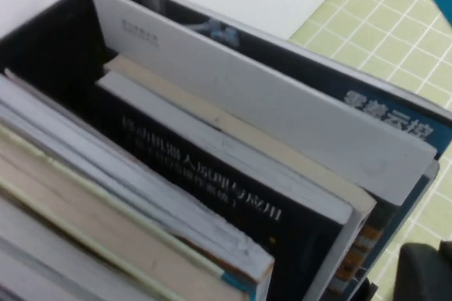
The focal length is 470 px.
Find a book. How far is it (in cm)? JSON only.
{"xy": [242, 258], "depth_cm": 20.6}
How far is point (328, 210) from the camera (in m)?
0.258
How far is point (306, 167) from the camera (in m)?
0.267
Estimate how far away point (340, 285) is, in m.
0.353
